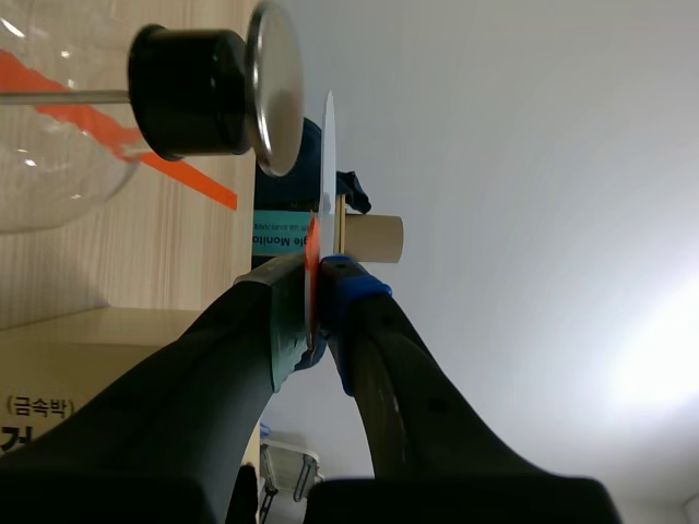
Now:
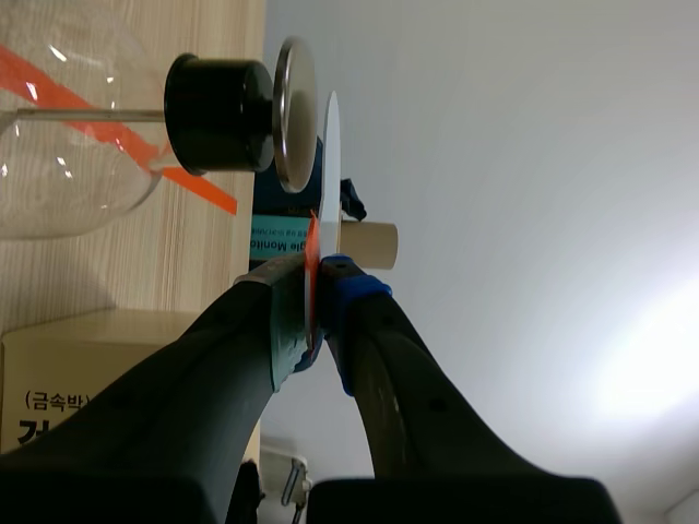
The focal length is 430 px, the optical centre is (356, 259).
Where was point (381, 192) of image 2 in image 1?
[387, 185]
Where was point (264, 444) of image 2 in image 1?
[275, 440]
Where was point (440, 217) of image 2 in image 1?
[447, 210]
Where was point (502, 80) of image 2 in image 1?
[509, 67]
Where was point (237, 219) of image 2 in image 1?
[238, 215]
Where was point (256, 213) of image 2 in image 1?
[258, 208]
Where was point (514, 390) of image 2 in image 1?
[525, 383]
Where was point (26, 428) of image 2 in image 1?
[9, 434]
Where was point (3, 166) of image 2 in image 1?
out of view
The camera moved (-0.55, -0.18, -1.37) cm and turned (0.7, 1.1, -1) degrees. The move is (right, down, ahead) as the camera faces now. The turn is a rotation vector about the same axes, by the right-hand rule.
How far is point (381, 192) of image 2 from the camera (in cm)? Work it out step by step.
Match in image 1: (387, 185)
Lens distortion: small
Corrected for the turn = (387, 185) rotated by (-0.7, -1.1, 1) degrees = (380, 191)
Shift in x = 380 - 381 = -1 px, too small to triangulate
Depth ≈ 115.8 cm
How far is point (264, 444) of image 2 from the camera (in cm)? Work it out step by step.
Match in image 1: (275, 440)
Lens distortion: small
Corrected for the turn = (275, 440) rotated by (-0.7, -1.1, 1) degrees = (263, 445)
Shift in x = 263 - 264 = -1 px, too small to triangulate
Depth ≈ 208.2 cm
